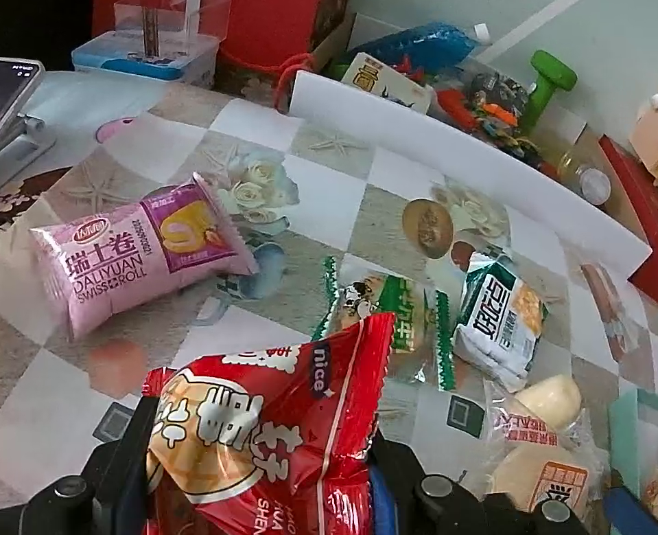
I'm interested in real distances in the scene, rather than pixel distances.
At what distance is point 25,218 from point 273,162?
0.169m

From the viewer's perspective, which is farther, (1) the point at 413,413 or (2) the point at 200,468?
(1) the point at 413,413

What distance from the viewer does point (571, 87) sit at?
49.7cm

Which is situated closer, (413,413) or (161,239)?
(161,239)

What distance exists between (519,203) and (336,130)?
18.2 centimetres

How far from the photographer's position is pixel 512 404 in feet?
0.730

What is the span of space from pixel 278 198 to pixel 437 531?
0.232 metres

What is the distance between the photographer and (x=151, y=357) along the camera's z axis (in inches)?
7.15

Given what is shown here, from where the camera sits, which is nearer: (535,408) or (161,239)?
(161,239)

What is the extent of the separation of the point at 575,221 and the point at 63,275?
41.8 cm

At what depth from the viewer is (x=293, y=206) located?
27.1 centimetres

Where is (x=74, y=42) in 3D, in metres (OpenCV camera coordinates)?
(-0.312, -0.305, 0.420)

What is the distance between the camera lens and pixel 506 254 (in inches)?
11.85

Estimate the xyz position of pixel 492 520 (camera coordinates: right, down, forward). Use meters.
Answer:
(0.037, 0.051, 0.073)

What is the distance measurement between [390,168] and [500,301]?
13.4cm

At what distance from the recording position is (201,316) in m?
0.204

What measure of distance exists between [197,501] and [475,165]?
13.94 inches

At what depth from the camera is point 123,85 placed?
1.098 feet

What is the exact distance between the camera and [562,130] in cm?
58.4

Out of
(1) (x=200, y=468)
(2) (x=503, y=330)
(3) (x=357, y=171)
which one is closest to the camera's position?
(1) (x=200, y=468)

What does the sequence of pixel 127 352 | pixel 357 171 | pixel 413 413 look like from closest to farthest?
1. pixel 127 352
2. pixel 413 413
3. pixel 357 171

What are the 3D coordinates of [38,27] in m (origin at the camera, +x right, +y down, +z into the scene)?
(-0.324, -0.300, 0.354)

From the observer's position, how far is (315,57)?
15.60 inches
